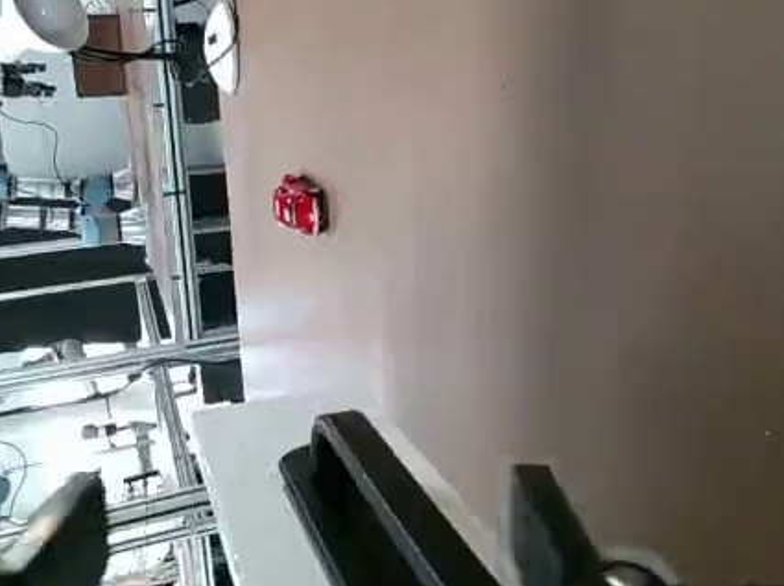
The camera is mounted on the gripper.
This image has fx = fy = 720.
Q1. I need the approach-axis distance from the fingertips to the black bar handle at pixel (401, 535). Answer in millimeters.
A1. Around 19 mm forward.

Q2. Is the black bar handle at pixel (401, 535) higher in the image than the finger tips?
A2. No.

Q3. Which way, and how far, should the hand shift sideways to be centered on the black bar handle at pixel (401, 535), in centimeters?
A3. I'd say 2.0 cm to the right.

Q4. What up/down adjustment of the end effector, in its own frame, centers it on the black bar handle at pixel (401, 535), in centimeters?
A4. Move 2.5 cm down.

